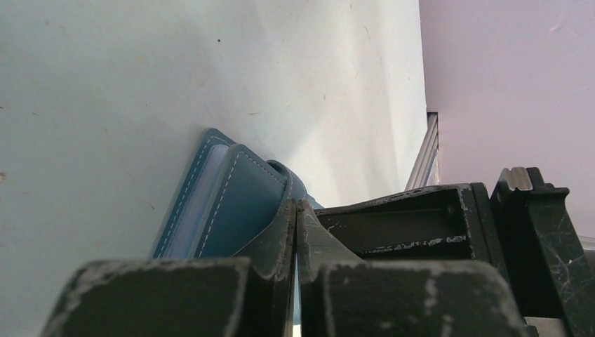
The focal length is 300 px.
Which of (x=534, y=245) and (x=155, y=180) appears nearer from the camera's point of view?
(x=534, y=245)

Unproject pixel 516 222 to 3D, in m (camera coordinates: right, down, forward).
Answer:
(0.075, 0.018, 0.104)

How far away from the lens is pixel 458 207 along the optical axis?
0.390 feet

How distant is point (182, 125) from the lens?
0.398ft

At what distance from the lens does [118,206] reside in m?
0.103

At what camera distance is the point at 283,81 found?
0.174 m

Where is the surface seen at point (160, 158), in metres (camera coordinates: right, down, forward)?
(-0.053, -0.004, 0.115)

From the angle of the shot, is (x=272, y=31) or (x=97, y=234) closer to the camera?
(x=97, y=234)

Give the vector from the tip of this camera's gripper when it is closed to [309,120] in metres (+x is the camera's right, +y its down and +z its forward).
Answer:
(0.008, -0.050, 0.052)

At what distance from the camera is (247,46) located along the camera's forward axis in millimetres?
148

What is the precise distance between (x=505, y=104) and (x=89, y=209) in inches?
24.07

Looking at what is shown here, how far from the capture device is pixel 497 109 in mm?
528

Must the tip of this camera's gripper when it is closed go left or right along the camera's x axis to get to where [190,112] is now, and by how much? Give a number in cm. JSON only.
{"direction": "left", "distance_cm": 4.3}

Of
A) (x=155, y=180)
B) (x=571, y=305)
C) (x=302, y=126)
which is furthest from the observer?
(x=302, y=126)

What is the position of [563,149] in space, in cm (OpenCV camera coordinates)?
(45.7, -3.5, 51.5)

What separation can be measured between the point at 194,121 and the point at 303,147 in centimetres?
8.7

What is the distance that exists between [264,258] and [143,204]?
0.060 meters

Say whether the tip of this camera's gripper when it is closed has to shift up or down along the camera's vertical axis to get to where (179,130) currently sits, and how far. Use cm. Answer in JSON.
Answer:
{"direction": "up", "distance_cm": 3.3}

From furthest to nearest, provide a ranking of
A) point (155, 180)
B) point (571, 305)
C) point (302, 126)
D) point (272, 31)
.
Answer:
point (302, 126), point (272, 31), point (155, 180), point (571, 305)

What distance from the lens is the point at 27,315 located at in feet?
0.278

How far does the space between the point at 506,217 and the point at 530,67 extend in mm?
493

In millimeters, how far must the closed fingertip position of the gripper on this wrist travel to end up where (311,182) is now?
63

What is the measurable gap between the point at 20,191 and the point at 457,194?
145mm

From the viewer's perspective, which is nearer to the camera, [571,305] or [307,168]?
[571,305]

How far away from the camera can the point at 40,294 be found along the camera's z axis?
0.087m

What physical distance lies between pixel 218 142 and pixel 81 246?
0.064m

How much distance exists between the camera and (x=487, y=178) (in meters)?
0.622
